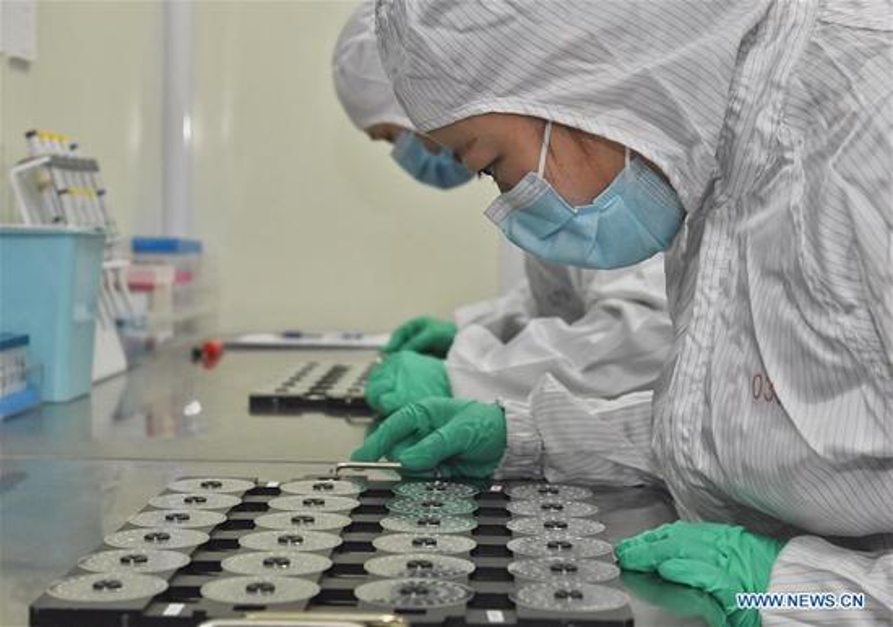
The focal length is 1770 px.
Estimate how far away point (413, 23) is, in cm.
133.7
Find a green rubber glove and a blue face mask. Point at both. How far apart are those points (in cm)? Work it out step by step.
Green rubber glove: pixel (440, 437), depth ≈ 148.7 cm
Blue face mask: pixel (591, 224), depth ≈ 134.9 cm
Offset across the image ≈ 20.6 cm
Depth offset = 148.7 - 134.9 = 13.8 cm
Total distance = sqrt(offset across the image^2 + depth offset^2) = sqrt(20.6^2 + 13.8^2) = 24.8 cm
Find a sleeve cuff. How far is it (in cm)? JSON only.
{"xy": [520, 444], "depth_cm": 152.4}
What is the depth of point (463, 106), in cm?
134.3
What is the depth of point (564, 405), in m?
1.541
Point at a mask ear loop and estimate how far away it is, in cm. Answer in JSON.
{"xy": [544, 148], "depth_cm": 134.0}
